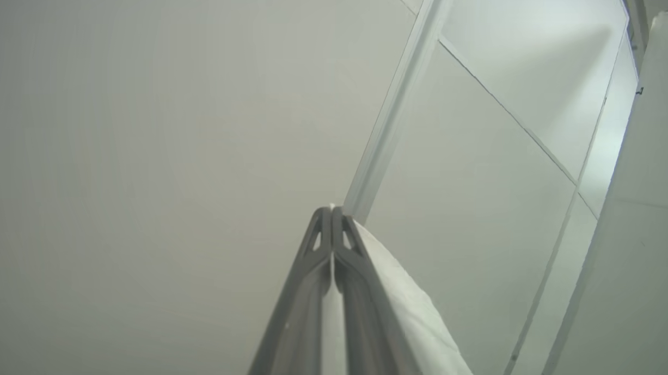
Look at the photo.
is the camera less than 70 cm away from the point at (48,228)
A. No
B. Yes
B. Yes
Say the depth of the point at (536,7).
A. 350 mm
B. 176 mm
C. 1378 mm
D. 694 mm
D. 694 mm
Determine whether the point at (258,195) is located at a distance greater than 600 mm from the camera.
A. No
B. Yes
A. No
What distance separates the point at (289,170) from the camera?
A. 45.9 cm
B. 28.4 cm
A. 45.9 cm
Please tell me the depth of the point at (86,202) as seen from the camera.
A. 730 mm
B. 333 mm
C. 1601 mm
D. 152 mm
B. 333 mm
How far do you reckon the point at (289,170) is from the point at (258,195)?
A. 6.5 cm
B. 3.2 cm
A. 6.5 cm
